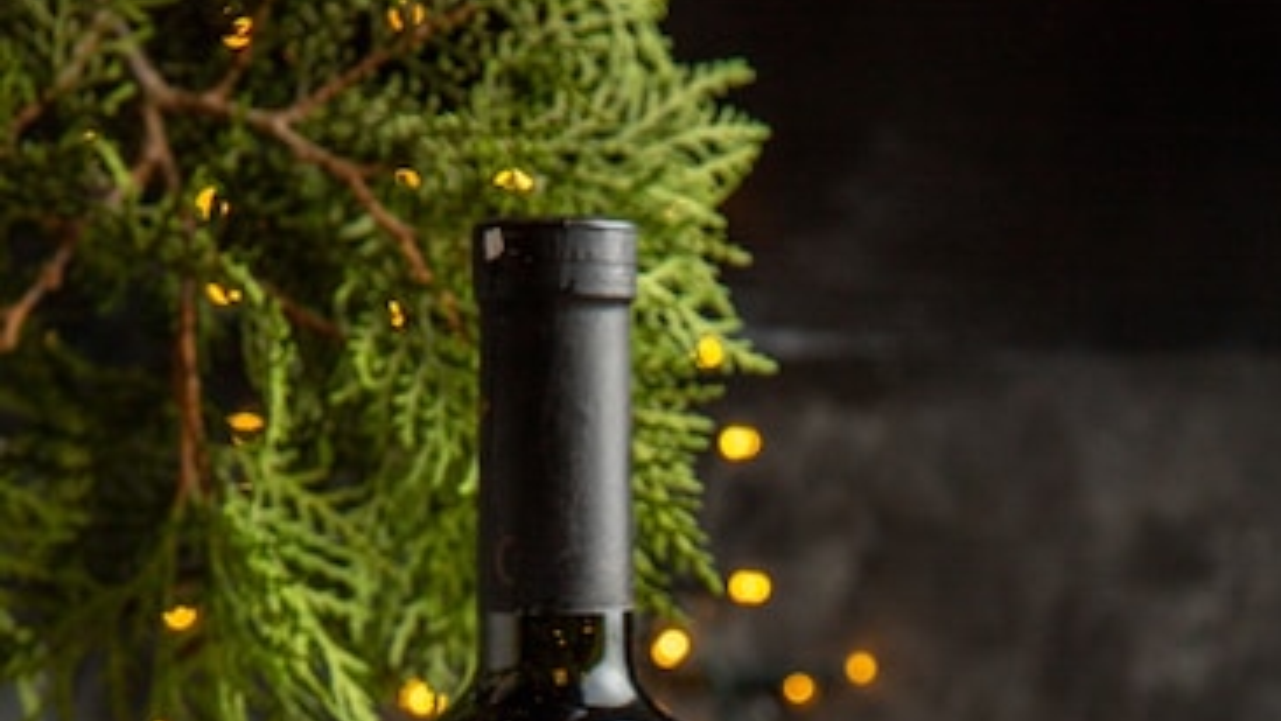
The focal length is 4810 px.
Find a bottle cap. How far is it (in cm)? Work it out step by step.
Location: (558, 257)
Opposite edges: (477, 257), (635, 260)
Apparent span = √((635 - 477)² + (260 - 257)²) = 158 px
Real span ≈ 2.8 cm
Depth = focal length × real span / apparent span = 4810 × 2.8 / 158 = 85.2 cm
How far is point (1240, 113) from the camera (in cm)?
122.9
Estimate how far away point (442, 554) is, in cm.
104.5
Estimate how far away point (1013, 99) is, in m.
1.229
